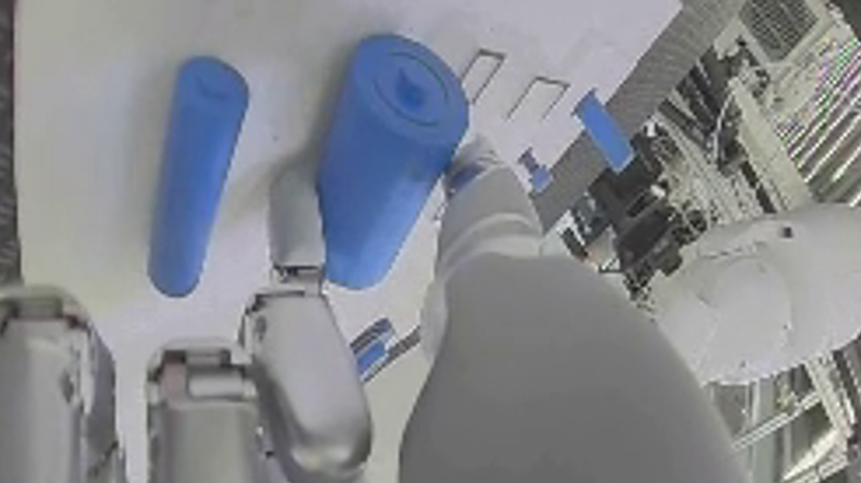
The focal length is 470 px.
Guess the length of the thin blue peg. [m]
Around 0.050 m
